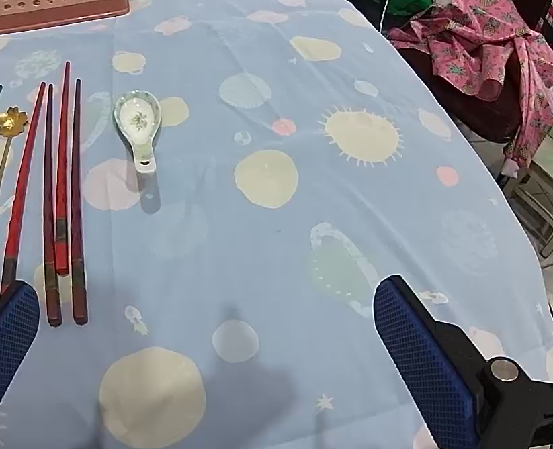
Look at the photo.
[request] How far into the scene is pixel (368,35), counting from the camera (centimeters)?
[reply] 44.7 cm
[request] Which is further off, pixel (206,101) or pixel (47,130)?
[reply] Pixel (206,101)
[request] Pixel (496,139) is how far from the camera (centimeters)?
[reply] 92.5 cm
